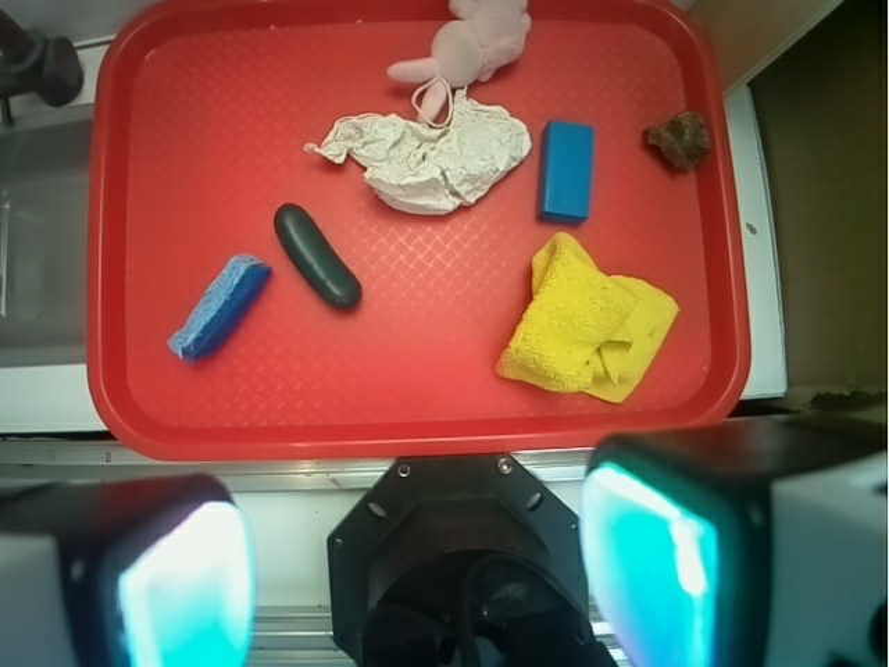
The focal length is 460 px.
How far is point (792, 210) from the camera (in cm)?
29.5
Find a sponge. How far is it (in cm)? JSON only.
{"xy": [220, 306], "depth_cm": 26.0}
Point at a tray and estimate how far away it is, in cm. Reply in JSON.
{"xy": [417, 403], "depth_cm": 28.6}
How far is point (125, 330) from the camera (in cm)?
28.5
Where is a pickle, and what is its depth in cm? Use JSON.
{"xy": [317, 254], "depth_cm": 27.3}
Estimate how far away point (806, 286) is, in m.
0.29
